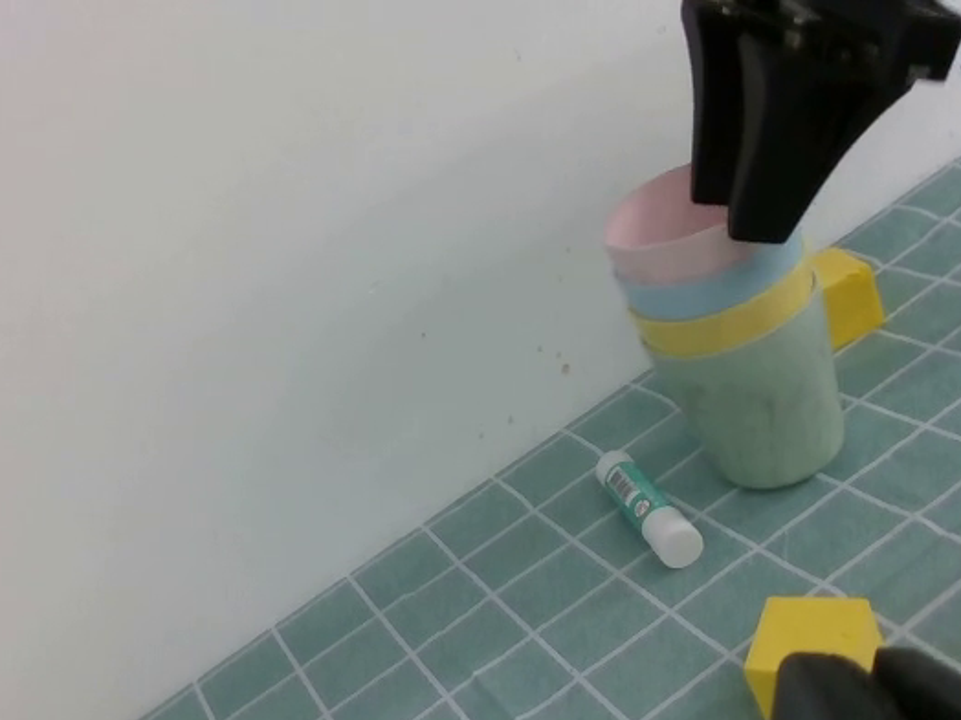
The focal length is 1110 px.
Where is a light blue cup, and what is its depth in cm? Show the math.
Position in the image: (690, 301)
Edges: (629, 302), (799, 262)
Apparent span = sqrt((799 - 629)^2 + (302 - 262)^2) = 175 px
Physical span ≈ 7.1 cm
Depth = focal length * physical span / apparent span = 1110 * 7.1 / 175 = 45.0 cm
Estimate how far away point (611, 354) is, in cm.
65.4
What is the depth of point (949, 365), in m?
0.55
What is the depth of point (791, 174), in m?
0.39
